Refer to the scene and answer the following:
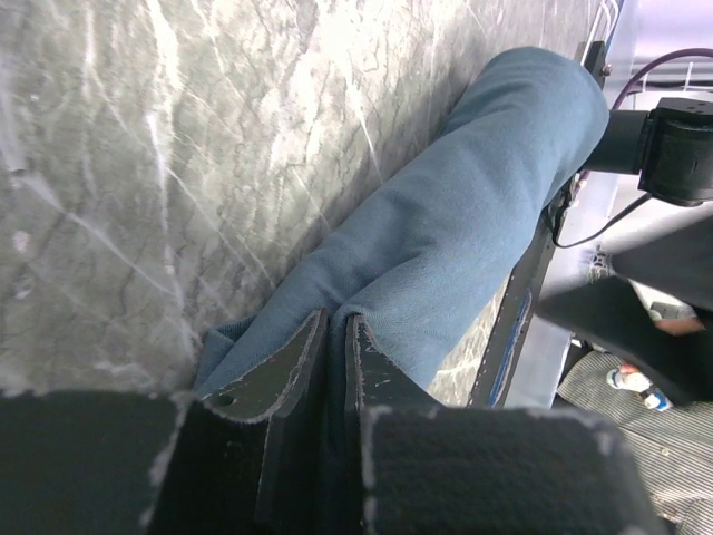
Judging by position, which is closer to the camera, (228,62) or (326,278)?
(228,62)

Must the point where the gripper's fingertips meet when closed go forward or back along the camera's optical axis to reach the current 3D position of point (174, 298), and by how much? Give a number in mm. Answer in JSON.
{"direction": "back", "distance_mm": 21}

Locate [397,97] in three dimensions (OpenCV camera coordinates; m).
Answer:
(0.019, -0.078, 0.196)

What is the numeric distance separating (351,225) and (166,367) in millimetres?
81

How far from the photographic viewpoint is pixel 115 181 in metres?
0.108

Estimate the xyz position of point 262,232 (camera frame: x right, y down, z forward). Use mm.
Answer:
(-32, -13, 151)

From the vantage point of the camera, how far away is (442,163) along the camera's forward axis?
17.4 cm

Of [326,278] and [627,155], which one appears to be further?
[627,155]

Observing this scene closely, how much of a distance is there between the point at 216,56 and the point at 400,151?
0.106m

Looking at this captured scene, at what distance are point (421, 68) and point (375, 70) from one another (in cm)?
3.8

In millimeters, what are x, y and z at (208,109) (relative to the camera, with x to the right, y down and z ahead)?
(-42, -46, 124)

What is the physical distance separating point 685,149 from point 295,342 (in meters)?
0.423

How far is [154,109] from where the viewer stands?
0.365 feet

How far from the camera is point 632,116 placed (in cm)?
41.8

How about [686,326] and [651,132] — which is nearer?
[686,326]

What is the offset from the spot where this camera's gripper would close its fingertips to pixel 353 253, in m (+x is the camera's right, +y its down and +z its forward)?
(0.005, -0.024, 0.009)

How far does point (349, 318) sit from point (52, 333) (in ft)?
0.256

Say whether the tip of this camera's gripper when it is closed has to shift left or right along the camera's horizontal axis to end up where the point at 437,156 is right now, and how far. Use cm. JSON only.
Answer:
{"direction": "right", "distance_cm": 3.9}

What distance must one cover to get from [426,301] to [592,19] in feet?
1.449

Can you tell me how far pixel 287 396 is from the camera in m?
0.078

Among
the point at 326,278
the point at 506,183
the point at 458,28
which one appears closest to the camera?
the point at 326,278

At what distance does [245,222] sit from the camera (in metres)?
0.144

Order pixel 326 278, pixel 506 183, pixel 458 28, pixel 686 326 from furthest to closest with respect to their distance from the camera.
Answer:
1. pixel 686 326
2. pixel 458 28
3. pixel 506 183
4. pixel 326 278

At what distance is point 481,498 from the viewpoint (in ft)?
0.096

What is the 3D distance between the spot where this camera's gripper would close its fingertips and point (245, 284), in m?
0.034

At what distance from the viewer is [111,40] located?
0.327ft

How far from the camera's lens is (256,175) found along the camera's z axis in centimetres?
14.3
